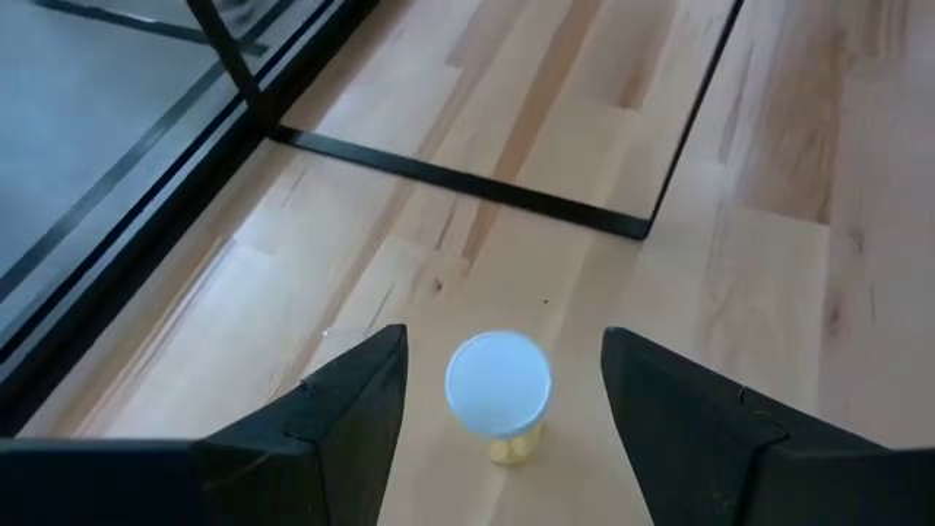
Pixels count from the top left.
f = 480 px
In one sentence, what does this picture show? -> A small object with a pale round top stands on a light wooden surface between two dark gripper fingers, with black strips or framing behind it.
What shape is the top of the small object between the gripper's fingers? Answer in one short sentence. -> Its top is round.
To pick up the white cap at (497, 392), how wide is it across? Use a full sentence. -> The span of the white cap at (497, 392) from edge to edge is 2.5 centimeters.
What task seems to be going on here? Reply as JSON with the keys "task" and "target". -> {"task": "seems to be grasping or releasing a small object", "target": "small object with a pale top and a yellowish lower part"}
